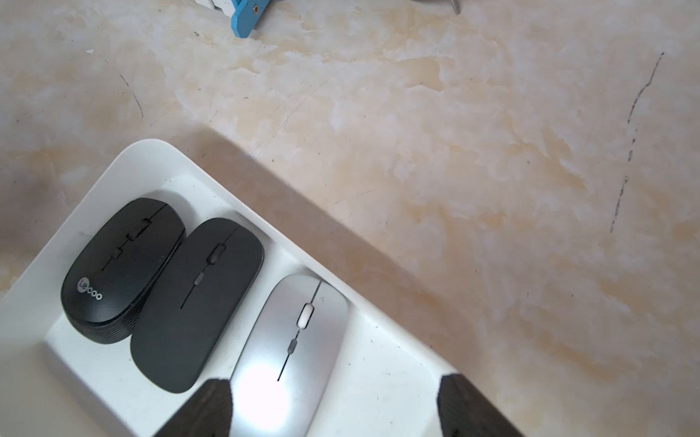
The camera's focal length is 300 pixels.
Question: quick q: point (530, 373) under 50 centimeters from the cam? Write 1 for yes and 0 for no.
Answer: 1

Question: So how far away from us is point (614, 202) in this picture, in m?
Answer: 0.234 meters

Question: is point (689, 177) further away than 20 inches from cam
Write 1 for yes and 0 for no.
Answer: 0

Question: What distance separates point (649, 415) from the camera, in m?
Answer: 0.203 meters

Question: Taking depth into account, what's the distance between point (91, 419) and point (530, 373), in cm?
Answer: 30.4 centimeters

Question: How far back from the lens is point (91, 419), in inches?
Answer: 7.8 inches

